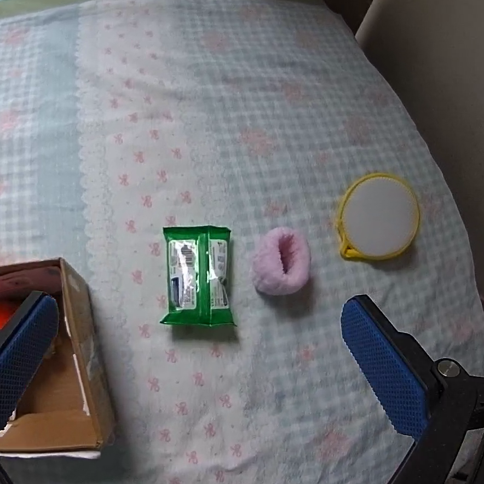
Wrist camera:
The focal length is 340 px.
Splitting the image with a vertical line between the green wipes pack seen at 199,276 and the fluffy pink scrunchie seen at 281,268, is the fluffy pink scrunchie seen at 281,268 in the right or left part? right
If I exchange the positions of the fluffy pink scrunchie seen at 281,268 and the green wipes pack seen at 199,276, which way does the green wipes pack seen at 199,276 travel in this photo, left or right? right
